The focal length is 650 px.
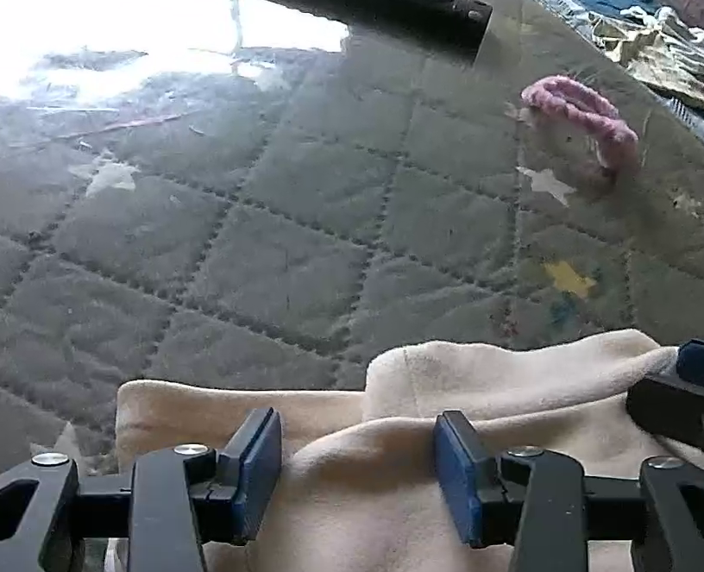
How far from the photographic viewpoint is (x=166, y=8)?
32.7 centimetres

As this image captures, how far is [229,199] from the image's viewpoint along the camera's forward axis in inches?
9.47

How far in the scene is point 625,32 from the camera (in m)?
1.240

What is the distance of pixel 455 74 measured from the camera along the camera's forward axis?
341 mm

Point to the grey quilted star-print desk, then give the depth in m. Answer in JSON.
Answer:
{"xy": [199, 215], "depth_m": 0.232}

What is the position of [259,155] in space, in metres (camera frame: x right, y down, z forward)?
(-0.038, -0.054, 0.260)

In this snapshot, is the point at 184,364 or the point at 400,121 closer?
the point at 184,364

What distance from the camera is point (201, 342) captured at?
0.197 metres

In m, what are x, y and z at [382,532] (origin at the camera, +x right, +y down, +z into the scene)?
(0.007, 0.060, 0.147)

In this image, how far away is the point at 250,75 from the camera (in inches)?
11.74

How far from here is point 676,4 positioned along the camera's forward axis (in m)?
1.430

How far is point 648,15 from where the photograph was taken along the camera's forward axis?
1.338 meters

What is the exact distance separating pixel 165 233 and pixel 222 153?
51 millimetres

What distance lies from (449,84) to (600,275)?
0.138 meters

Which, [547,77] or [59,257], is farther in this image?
[547,77]

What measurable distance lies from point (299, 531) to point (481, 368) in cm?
7.9

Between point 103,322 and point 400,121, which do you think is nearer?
point 103,322

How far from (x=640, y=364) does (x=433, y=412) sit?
76 mm
